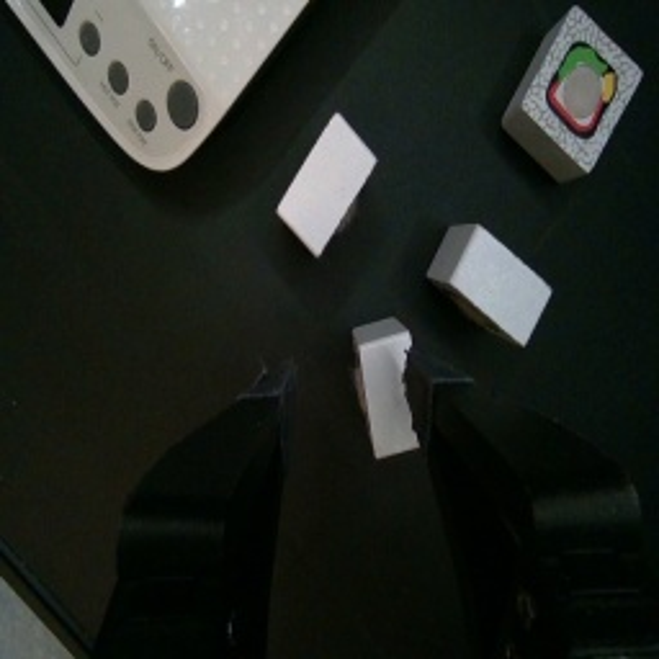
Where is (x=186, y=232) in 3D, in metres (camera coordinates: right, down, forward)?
(-0.077, -0.038, 0.214)

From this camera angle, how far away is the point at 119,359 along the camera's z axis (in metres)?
0.220

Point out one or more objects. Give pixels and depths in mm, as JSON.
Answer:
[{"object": "small white block", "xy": [382, 392], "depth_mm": 177}, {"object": "coloured cube", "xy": [575, 83], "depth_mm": 182}]

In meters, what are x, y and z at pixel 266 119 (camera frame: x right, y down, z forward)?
(-0.034, -0.081, 0.210)

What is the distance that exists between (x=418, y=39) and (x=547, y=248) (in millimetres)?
106

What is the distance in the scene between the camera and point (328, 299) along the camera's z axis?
21.6 cm

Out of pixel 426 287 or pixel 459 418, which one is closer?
pixel 459 418

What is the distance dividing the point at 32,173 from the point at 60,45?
0.055 metres

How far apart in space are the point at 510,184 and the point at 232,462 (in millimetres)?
188

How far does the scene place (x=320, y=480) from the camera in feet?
0.737

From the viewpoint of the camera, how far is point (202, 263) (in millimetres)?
215

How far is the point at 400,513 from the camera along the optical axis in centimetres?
22.6

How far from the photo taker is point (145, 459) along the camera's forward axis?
0.225 metres

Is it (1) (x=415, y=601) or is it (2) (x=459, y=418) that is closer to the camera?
(2) (x=459, y=418)

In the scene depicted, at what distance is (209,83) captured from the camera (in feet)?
0.614

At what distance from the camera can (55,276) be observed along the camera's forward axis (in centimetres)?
21.7

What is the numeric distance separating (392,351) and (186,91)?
131 millimetres
